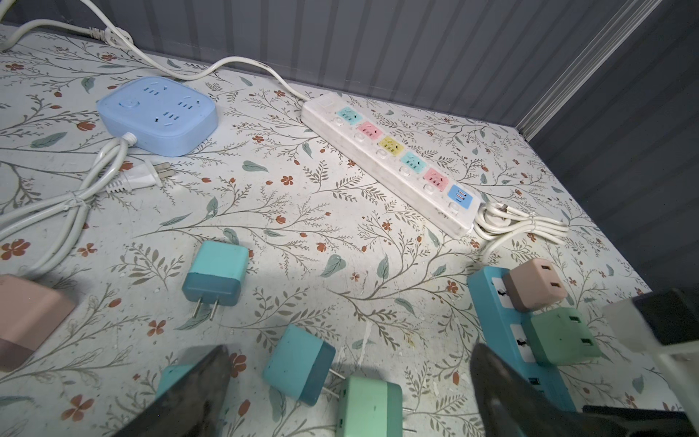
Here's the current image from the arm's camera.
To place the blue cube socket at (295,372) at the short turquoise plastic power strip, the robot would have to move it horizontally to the right in the image.
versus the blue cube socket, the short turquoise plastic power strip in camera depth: farther
